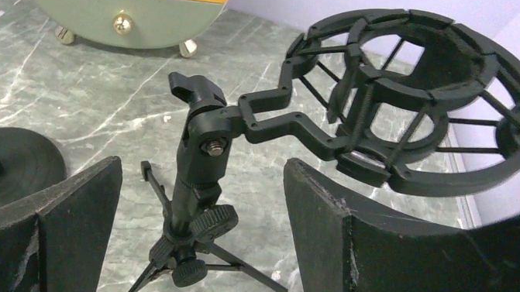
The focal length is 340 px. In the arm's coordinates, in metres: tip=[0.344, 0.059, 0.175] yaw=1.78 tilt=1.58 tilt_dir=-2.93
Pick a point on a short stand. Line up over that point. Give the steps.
Short stand: at (199, 221)
Where the gripper would land: (203, 165)
Offset right in the picture ≈ 0.002 m
Offset up in the picture ≈ -0.016 m
Picture right, in the arm's axes = (cos(yaw), sin(yaw)) = (cos(1.78), sin(1.78)) = (-0.208, 0.978)
Picture up, in the arm's axes = (-sin(yaw), cos(yaw)) = (-0.978, -0.208)
Move = offset right × picture right + offset up × picture up = 0.002 × (-0.208, 0.978) + (-0.016) × (-0.978, -0.208) = (0.015, 0.005) m
Target = tip + move = (0.344, 0.059) + (0.015, 0.005) = (0.359, 0.064) m
Distance to move = √(0.015² + 0.005²) = 0.016 m
Lined up before the move (within 0.02 m)? 0.016 < 0.02, so yes
